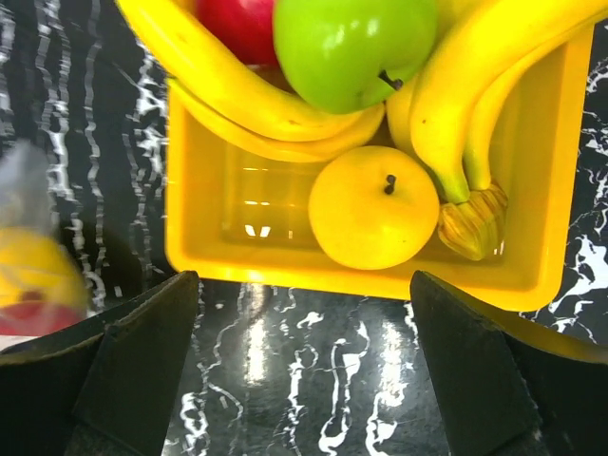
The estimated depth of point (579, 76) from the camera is 19 centimetres.
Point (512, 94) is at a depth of 25 centimetres.
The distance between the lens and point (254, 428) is 33 centimetres.
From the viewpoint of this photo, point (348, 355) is 30 centimetres away.
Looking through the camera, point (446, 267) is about 25 centimetres away.
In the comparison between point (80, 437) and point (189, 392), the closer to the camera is point (80, 437).
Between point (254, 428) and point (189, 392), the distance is 7 centimetres.
